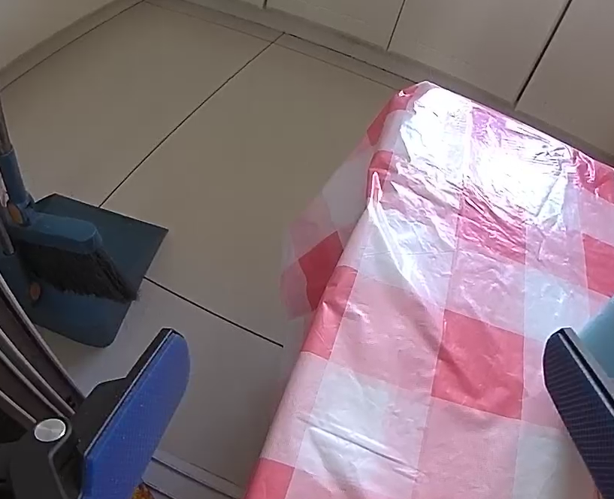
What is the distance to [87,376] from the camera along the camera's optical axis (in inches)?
23.97

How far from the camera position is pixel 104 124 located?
2.970 feet

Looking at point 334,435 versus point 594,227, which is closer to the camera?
point 334,435

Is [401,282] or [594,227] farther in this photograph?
[594,227]

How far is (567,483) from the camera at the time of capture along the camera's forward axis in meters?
0.199

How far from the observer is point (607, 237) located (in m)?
0.325

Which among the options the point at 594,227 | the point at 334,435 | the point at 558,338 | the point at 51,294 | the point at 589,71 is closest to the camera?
the point at 558,338

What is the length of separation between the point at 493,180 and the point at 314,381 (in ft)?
0.705

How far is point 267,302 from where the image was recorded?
2.449ft

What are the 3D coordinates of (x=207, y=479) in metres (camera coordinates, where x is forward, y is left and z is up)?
(0.568, 0.143, -0.314)

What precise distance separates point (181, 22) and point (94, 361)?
38.86 inches

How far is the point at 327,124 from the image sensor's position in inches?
40.44

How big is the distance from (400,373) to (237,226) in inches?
24.64

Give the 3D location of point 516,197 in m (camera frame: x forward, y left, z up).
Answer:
(0.327, -0.159, 0.038)

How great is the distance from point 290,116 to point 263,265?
1.333 ft

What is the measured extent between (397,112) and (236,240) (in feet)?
1.608

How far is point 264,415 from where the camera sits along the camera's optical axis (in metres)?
0.640

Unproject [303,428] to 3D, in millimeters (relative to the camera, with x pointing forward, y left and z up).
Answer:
(201, 3, -82)

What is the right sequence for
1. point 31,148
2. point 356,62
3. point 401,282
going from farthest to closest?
1. point 356,62
2. point 31,148
3. point 401,282

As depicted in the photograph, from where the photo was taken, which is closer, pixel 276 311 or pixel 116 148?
pixel 276 311

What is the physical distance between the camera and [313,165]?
0.944 m

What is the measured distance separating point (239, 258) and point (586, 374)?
2.364 ft

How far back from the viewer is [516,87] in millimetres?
1051
